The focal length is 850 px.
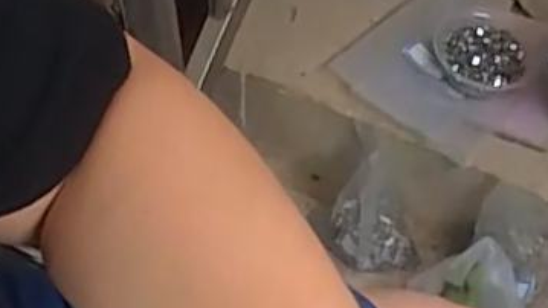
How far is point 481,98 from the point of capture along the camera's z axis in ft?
3.377

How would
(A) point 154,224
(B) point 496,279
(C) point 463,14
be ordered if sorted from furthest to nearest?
(C) point 463,14 → (B) point 496,279 → (A) point 154,224

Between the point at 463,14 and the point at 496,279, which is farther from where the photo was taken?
the point at 463,14

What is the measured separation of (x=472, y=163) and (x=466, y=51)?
0.456 ft

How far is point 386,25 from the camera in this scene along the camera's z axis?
1105mm

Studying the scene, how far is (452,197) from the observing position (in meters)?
1.038

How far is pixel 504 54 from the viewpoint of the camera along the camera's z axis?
1.047 metres

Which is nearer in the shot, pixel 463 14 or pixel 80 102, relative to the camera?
pixel 80 102

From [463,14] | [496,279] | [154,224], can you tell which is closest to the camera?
[154,224]

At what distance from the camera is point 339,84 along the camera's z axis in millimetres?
1074

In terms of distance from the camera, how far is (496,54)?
1046mm

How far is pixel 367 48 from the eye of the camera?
3.621 feet

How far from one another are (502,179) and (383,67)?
209 mm

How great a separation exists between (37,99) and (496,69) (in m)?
0.818

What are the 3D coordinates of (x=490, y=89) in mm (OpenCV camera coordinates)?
(257, -77, 1015)

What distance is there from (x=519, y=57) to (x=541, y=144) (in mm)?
113

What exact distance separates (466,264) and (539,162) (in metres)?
0.154

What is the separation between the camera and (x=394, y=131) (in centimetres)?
102.8

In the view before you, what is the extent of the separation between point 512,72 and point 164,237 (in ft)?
2.750

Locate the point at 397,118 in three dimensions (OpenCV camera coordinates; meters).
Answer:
(0.151, -0.043, 1.041)

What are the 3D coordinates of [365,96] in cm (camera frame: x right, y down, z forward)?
(11.4, -7.1, 106.4)

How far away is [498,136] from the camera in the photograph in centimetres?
103.4

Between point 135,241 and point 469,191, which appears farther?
point 469,191
